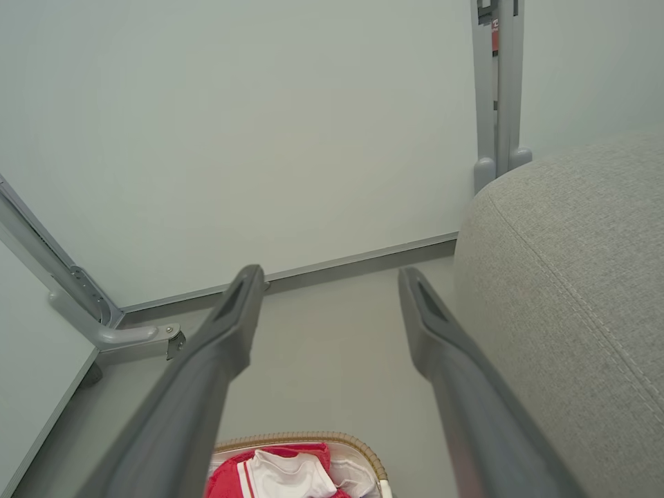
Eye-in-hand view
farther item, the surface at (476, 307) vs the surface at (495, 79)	the surface at (495, 79)
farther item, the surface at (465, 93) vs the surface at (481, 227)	the surface at (465, 93)
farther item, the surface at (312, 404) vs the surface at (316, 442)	the surface at (312, 404)
